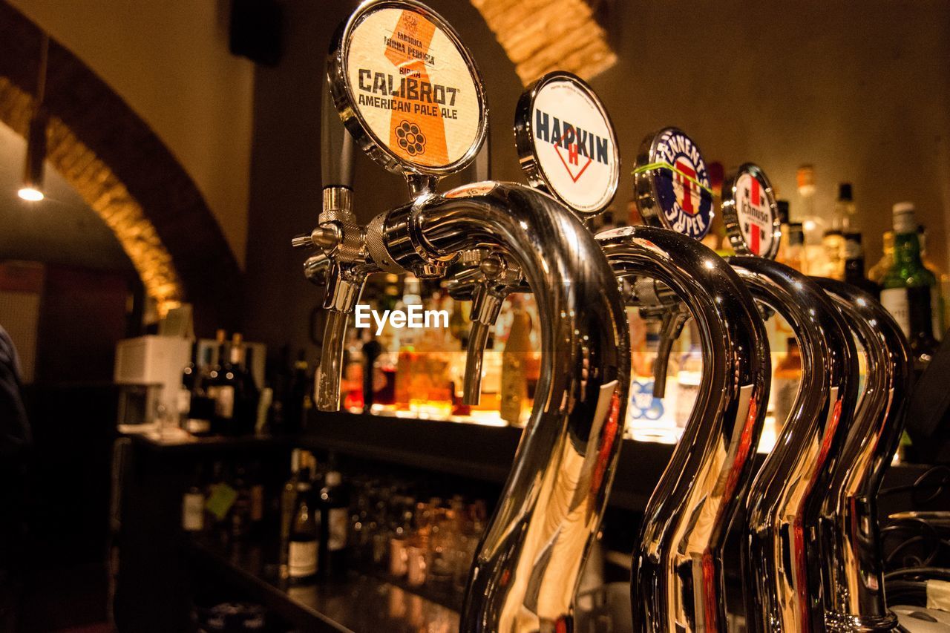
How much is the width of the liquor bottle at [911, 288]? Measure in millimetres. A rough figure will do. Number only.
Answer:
66
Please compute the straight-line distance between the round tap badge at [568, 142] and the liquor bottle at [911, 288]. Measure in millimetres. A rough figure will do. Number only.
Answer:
620
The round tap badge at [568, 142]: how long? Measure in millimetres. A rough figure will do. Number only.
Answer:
99
